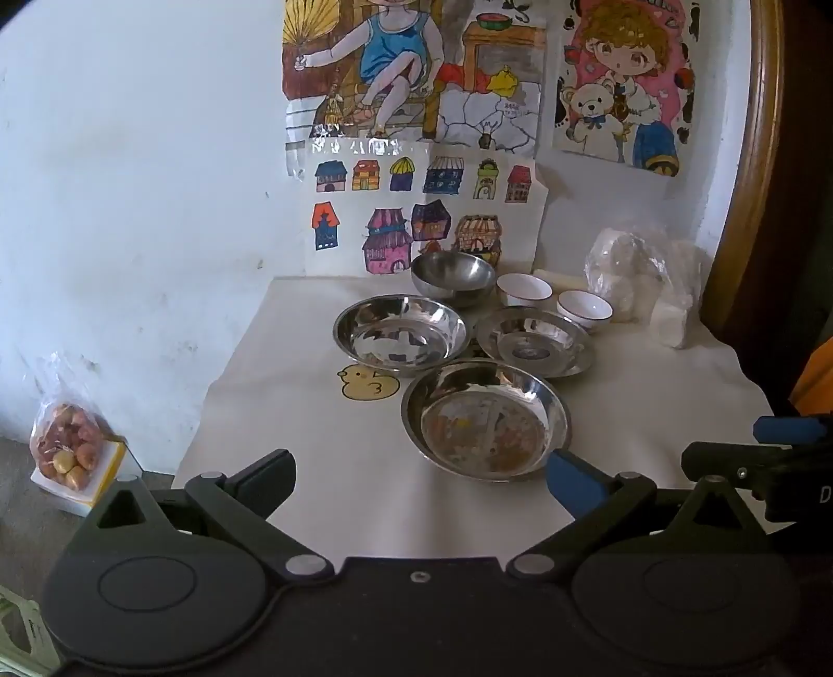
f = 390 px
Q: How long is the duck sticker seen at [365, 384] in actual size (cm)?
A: 6.8
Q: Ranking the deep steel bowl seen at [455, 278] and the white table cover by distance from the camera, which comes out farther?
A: deep steel bowl
